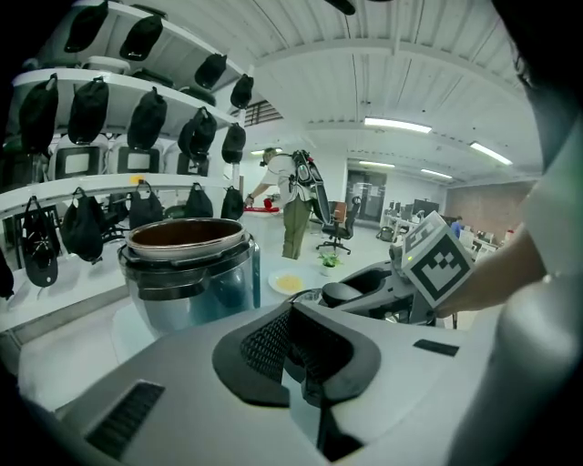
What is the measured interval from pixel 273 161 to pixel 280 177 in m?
0.181

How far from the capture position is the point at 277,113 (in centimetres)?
304.8

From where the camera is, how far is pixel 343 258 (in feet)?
7.881

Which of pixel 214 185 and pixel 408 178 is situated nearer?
pixel 214 185

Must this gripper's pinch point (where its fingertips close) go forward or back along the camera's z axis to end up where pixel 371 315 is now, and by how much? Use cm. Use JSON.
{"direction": "forward", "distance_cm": 3.0}

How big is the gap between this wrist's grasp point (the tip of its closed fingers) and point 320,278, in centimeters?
42.9

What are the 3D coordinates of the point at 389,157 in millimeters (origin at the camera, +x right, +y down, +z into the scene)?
(3348, -2645, 3713)

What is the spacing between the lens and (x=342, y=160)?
3.802 metres

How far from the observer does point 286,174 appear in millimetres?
1290

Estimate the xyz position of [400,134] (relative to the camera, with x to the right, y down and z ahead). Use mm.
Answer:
(2602, -2392, 2308)

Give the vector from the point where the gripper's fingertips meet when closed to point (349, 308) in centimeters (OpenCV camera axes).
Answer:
(6.8, 4.2, 4.8)

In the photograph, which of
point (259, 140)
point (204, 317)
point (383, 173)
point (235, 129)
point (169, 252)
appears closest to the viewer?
point (169, 252)

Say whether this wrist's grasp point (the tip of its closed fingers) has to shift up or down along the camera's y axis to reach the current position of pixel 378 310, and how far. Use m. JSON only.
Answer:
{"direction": "down", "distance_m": 0.037}

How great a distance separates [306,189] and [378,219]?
477.3cm

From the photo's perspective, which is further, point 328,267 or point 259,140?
point 259,140

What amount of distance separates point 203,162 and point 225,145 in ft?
0.607

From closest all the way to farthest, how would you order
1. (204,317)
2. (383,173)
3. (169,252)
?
(169,252), (204,317), (383,173)

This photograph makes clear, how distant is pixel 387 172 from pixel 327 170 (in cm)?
256.2

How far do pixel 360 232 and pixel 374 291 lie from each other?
15.562ft

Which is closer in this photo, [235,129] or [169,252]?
[169,252]

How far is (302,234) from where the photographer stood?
154.3cm

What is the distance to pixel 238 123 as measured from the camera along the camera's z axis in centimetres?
71.9

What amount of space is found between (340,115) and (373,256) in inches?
121.07

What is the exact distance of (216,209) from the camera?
1.114 metres

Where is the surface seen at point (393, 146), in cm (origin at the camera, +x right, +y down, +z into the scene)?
(296.2, -255.0, 299.1)

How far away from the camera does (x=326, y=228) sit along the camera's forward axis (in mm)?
2571

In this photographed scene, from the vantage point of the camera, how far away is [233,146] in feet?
2.333
